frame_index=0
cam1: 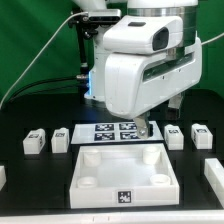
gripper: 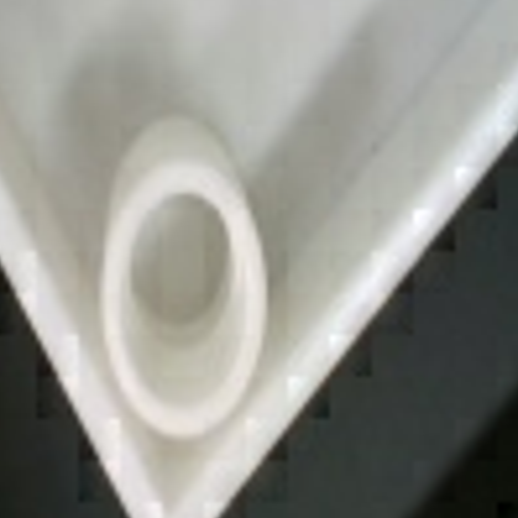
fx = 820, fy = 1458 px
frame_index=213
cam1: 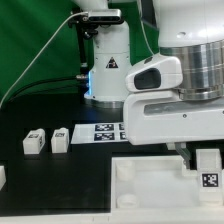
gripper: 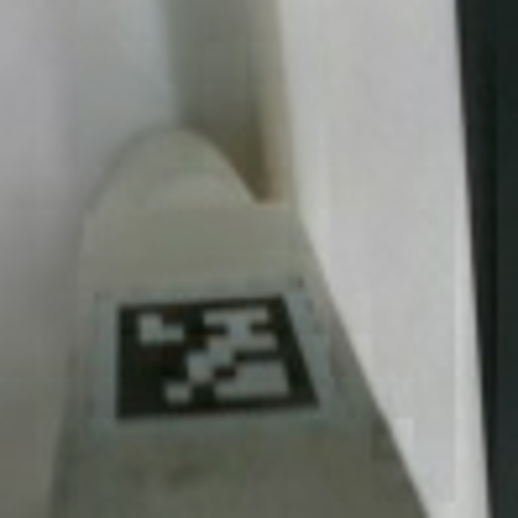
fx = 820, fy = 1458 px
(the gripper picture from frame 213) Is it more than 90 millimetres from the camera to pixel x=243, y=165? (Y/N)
Y
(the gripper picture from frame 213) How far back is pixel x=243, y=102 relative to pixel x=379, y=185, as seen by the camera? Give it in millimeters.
21
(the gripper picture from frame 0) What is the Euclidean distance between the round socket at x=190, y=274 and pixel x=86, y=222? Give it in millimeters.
25
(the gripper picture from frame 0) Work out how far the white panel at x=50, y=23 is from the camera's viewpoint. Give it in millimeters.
181
